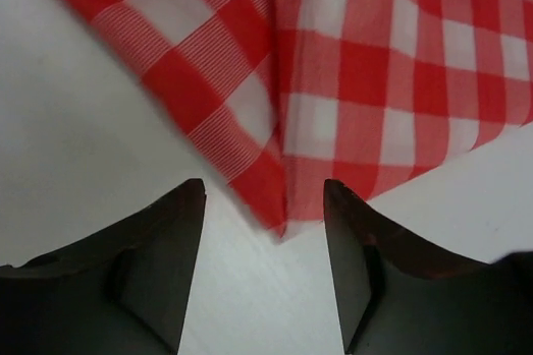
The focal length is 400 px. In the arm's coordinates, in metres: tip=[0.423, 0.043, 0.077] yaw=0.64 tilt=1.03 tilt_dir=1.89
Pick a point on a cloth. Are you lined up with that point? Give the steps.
Cloth: pixel (423, 33)
Where the gripper would land if lowered vertically: (227, 184)
Error right in the picture ≈ 0.121 m
Error up in the picture ≈ 0.088 m
Picture right, in the arm's axes = (cos(yaw), sin(yaw)) = (cos(0.64), sin(0.64)) = (0.802, 0.597)
Picture up, in the arm's axes = (-sin(yaw), cos(yaw)) = (-0.597, 0.802)
Move = error right · picture right + error up · picture up = 0.121 · (0.802, 0.597) + 0.088 · (-0.597, 0.802) = (0.045, 0.143) m
New position = tip + move = (0.423, 0.043) + (0.045, 0.143) = (0.468, 0.186) m
Distance to move = √(0.045² + 0.143²) = 0.150 m
Lined up (within 0.02 m)? 0.150 ≥ 0.02, so no
